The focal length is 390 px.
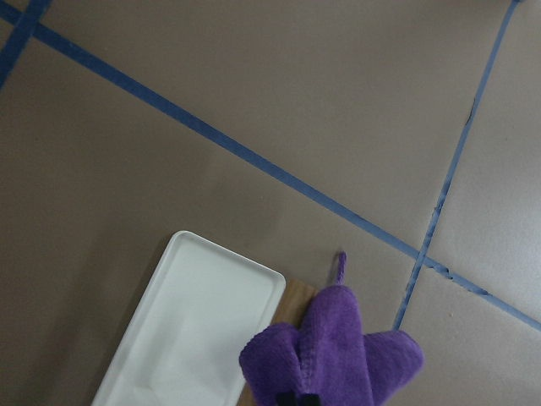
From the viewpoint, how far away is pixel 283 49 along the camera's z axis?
33.4 centimetres

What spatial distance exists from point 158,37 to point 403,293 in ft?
1.108

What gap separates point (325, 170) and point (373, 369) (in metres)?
0.180

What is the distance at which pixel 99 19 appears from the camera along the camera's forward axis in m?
0.265

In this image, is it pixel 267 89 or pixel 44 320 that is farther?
pixel 267 89

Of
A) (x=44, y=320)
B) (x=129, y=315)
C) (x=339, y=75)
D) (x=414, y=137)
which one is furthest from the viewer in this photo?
(x=414, y=137)

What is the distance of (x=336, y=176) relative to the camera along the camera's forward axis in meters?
0.368

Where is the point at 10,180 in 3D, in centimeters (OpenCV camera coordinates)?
(-16.4, -1.6, 24.8)

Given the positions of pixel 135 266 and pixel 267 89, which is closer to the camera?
pixel 135 266

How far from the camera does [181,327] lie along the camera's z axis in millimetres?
306

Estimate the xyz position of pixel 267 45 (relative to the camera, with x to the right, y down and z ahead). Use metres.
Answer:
(-0.003, -0.133, 0.326)

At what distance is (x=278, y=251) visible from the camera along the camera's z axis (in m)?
0.344

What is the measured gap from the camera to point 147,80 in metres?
0.283

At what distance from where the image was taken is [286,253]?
1.140 ft

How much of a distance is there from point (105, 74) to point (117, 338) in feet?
0.611

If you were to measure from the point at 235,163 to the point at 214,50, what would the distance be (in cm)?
8.9

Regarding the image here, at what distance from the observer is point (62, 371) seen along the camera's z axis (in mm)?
268

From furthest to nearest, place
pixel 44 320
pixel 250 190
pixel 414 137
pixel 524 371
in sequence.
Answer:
pixel 524 371
pixel 414 137
pixel 250 190
pixel 44 320

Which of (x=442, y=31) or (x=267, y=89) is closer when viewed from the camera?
(x=267, y=89)

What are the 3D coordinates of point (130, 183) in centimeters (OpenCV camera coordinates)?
(-10.1, -1.5, 28.2)

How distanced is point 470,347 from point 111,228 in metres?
0.440

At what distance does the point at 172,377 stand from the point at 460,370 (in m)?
0.355

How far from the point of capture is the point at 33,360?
0.260 m
